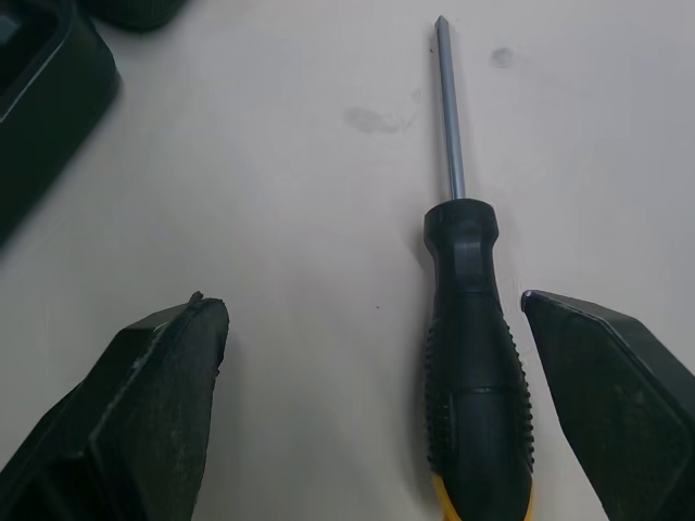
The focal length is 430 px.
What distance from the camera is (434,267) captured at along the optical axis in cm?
10.8

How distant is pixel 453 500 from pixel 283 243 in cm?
7.4

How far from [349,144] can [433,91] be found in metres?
0.032

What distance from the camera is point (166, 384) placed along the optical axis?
0.065 m

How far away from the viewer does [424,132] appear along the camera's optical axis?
0.419ft

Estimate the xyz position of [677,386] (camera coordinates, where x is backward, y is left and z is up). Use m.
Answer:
(-0.057, -0.045, -0.017)

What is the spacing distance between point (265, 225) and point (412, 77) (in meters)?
0.066

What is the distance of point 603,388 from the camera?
0.068 meters

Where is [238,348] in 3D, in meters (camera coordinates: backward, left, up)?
(-0.108, 0.028, -0.022)

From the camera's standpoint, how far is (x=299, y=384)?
10.5cm

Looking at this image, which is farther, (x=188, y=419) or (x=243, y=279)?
(x=243, y=279)

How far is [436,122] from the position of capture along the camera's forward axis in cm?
12.9

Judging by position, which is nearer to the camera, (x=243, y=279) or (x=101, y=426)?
(x=101, y=426)

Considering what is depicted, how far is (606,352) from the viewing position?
0.068 meters

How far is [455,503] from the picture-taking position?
8.5 cm

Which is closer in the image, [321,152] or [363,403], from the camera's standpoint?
[363,403]

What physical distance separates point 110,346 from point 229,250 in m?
0.054

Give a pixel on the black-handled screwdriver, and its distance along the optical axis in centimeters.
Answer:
(472,326), 9.5 centimeters
